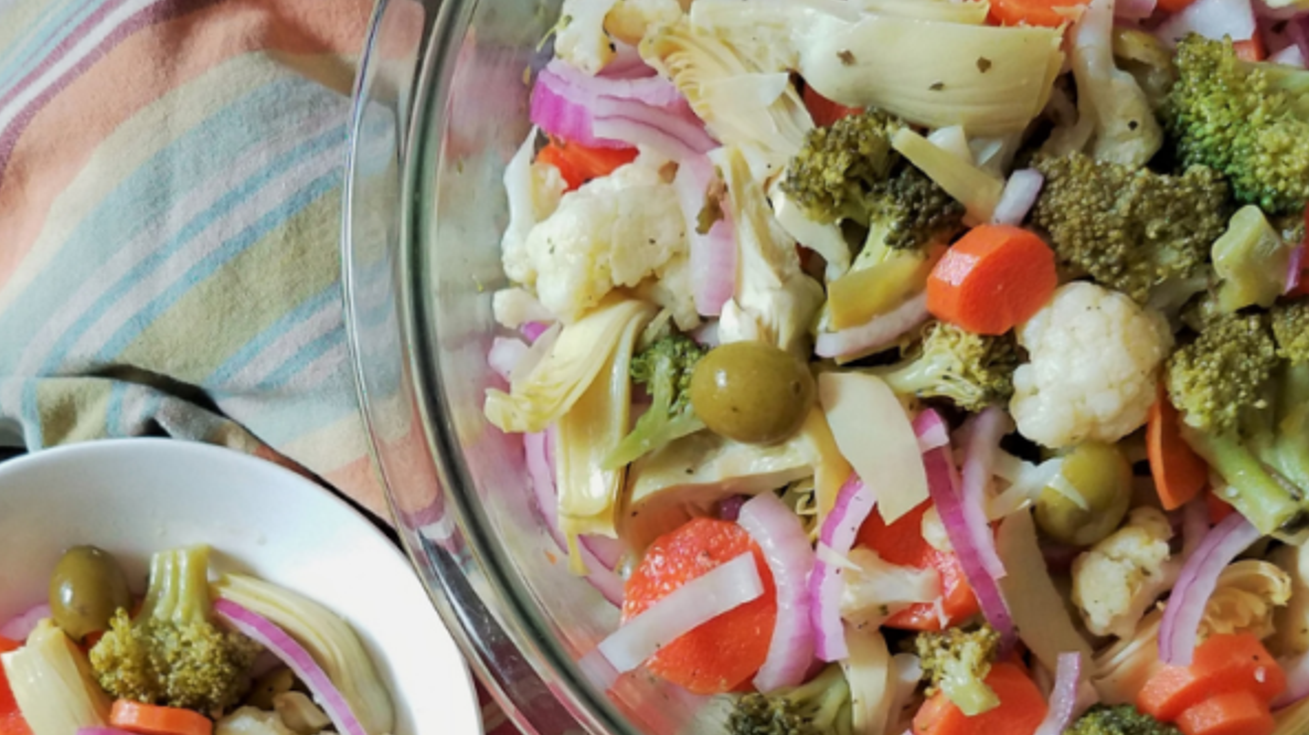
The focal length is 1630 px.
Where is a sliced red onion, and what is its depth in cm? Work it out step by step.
Pixel: (963, 526)
Edges: (923, 413), (1009, 638)
Span in pixels = sqrt((1009 - 923)^2 + (638 - 413)^2) = 241 px
True span ≈ 4.4 cm
Distance from the camera = focal length * true span / span in pixels = 1630 * 4.4 / 241 = 29.8 cm
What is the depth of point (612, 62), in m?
0.31
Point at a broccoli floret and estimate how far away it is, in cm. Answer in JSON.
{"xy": [1270, 122], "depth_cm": 26.6}
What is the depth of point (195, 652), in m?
0.39
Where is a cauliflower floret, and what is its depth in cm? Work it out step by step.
Pixel: (1089, 367)
Edges: (1038, 442), (1131, 299)
Span in pixels = sqrt((1131 - 1038)^2 + (442 - 299)^2) = 171 px
True span ≈ 2.9 cm
Distance from the camera = focal length * true span / span in pixels = 1630 * 2.9 / 171 = 27.6 cm
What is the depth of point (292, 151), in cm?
39.6
